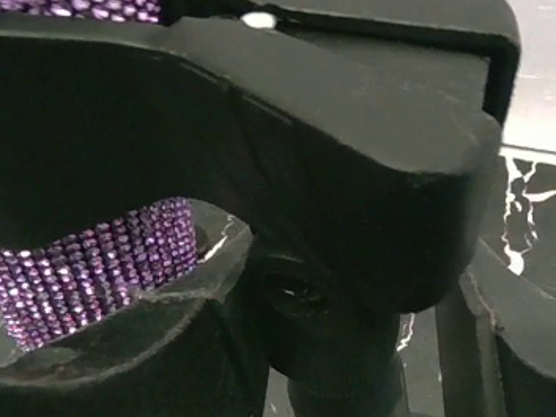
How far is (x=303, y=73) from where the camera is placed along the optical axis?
7.3 centimetres

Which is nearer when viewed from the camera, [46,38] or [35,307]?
[46,38]

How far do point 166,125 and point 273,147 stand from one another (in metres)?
0.016

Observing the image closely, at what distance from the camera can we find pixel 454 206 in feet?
0.222

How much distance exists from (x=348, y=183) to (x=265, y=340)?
2.25 inches

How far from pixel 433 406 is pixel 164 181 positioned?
0.726 ft

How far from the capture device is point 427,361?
11.62 inches

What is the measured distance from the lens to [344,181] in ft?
0.230

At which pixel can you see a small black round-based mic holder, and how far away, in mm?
(320, 129), 68 mm

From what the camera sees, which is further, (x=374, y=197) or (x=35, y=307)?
(x=35, y=307)

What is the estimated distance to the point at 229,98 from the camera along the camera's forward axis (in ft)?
0.239

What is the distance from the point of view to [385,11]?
0.281 ft

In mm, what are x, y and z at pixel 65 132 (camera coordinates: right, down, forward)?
(-25, -9, 88)

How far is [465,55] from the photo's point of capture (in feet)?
0.268

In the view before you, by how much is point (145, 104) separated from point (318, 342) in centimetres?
5.0

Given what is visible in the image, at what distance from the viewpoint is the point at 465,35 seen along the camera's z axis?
0.081 meters

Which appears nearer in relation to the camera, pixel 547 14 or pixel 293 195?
pixel 293 195

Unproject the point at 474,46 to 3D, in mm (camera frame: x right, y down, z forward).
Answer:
(25, -20, 82)
